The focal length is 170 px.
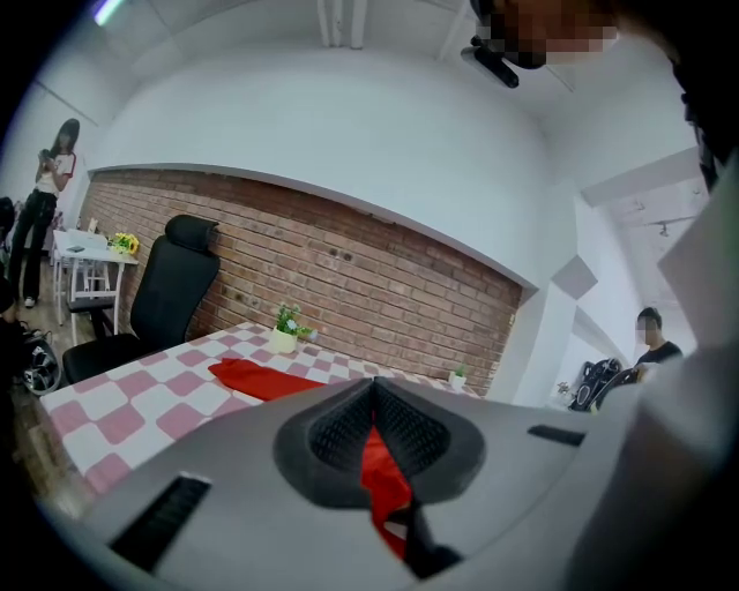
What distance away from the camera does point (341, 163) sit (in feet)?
2.110

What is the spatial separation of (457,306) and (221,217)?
52.69 inches

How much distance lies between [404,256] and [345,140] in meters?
0.617

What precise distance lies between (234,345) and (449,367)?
98.9cm

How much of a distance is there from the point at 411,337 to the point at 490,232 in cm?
64.5

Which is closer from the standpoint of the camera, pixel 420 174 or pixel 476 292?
pixel 420 174

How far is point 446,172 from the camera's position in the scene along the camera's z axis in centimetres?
69.2

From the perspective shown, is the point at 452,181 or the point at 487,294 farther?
the point at 487,294

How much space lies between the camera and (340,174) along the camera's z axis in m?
0.644

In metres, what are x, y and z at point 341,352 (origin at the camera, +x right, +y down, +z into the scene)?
(-0.132, 0.280, 0.801)

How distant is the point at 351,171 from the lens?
64.9 centimetres

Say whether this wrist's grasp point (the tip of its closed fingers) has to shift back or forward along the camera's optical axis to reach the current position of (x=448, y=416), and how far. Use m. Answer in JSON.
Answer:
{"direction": "back", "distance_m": 0.050}

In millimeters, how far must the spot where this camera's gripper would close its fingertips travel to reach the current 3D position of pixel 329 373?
542

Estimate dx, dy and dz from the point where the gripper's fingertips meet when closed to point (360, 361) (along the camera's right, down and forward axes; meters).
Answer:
(-0.046, 0.262, 0.669)

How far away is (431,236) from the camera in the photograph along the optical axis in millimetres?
759

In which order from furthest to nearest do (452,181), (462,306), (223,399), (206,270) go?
(462,306) > (452,181) > (206,270) > (223,399)

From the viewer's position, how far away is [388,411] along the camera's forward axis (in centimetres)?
9.1

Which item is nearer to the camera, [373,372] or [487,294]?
[373,372]

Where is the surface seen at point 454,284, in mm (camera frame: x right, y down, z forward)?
(440, -48, 853)

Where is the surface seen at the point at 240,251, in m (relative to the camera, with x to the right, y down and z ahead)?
(-0.632, -0.211, 0.739)

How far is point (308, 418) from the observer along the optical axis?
0.060 m

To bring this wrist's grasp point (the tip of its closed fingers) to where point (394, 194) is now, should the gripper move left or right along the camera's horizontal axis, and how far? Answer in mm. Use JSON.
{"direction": "right", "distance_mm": 97}

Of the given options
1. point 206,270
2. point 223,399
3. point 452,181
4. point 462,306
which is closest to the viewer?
point 223,399

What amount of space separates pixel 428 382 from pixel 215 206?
1.450m

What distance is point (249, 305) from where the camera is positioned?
0.751 metres

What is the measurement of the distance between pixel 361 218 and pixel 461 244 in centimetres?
47.4

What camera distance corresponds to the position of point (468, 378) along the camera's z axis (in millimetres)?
878
